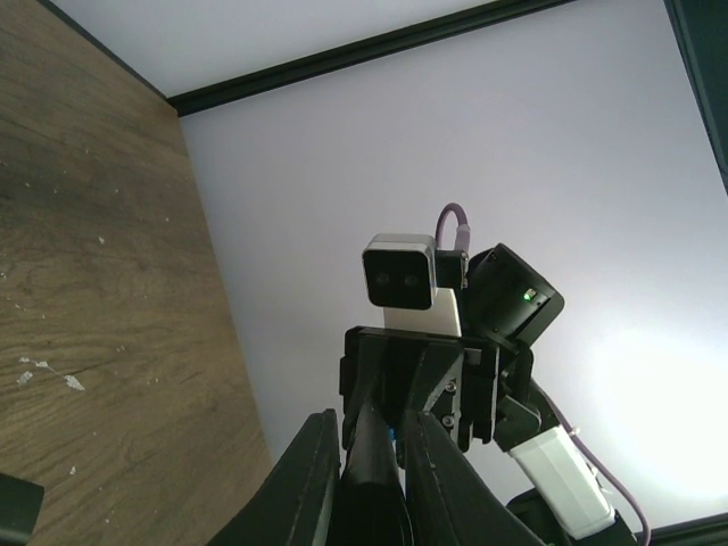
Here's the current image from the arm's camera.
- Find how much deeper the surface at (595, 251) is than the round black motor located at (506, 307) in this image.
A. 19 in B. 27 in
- A
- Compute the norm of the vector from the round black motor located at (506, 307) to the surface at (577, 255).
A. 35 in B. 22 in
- B
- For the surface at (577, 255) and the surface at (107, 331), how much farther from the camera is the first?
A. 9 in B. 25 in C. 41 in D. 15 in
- D
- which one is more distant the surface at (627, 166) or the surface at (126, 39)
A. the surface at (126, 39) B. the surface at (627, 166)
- B
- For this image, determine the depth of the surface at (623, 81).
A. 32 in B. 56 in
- A
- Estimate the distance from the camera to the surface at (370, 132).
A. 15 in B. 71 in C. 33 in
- C
